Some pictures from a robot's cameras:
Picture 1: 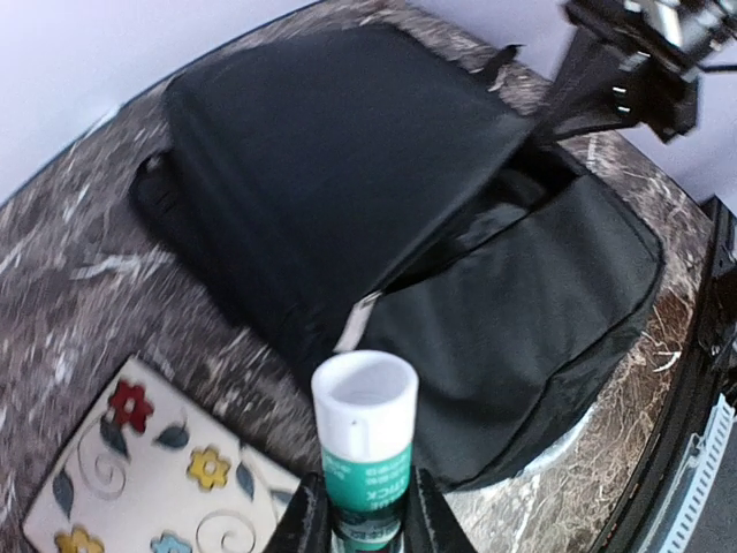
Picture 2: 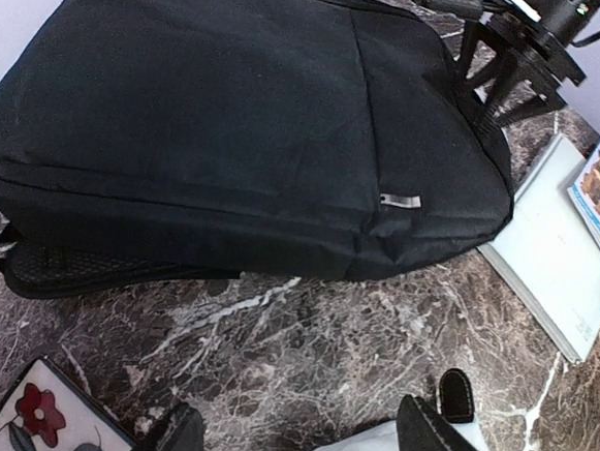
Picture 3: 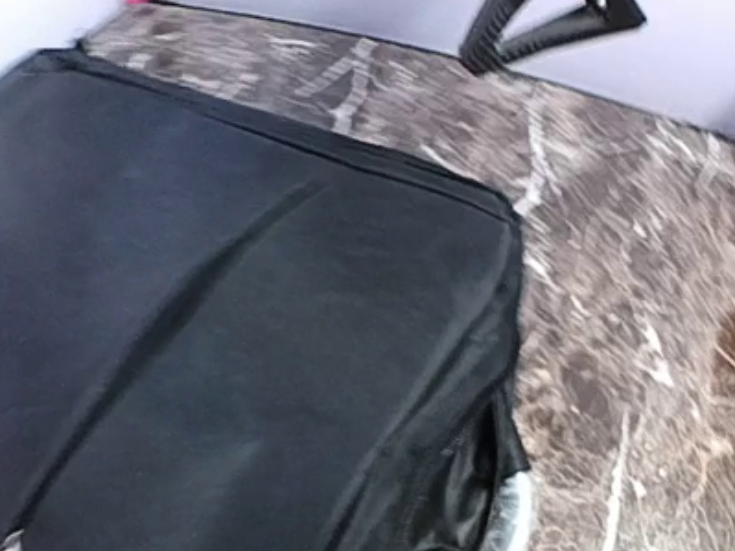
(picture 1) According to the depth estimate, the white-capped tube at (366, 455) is 2.7 in from the camera.
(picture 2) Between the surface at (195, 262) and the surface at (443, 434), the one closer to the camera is the surface at (443, 434).
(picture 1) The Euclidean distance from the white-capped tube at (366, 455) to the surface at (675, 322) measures 18.3 in.
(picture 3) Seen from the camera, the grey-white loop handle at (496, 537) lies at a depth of 11.3 in.
